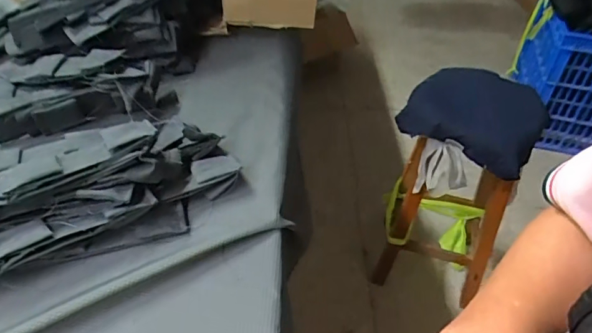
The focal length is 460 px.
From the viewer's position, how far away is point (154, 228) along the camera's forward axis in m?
0.469

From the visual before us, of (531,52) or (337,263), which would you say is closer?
(337,263)

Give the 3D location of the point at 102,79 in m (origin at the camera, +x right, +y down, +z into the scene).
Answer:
(-0.266, -0.119, 0.627)

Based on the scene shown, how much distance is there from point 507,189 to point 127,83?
2.622 ft

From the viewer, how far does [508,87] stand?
3.415ft

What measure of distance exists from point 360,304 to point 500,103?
2.518 feet

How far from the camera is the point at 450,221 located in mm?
1409

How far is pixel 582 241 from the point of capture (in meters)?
0.312

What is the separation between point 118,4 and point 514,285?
2.188ft

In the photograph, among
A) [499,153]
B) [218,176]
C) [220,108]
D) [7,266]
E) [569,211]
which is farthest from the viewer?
[499,153]

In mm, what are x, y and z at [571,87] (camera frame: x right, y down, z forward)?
(983, -281, 1627)

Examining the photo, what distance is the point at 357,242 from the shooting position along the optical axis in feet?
4.850

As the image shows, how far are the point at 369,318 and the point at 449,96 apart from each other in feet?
2.591

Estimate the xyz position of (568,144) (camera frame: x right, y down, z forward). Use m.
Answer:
(1.074, -0.085, 1.797)

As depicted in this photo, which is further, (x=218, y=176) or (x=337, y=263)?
(x=337, y=263)

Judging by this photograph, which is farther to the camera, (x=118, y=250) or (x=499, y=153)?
(x=499, y=153)

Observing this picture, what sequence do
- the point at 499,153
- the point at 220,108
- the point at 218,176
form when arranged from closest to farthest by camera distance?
the point at 218,176
the point at 220,108
the point at 499,153

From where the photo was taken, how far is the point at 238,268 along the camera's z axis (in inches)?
17.27

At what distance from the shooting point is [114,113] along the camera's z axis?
2.112 ft

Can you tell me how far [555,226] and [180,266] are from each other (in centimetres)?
31.8

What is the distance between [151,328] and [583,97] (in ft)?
5.768

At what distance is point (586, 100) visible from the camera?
5.430 ft

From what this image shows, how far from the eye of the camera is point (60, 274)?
43.1 centimetres
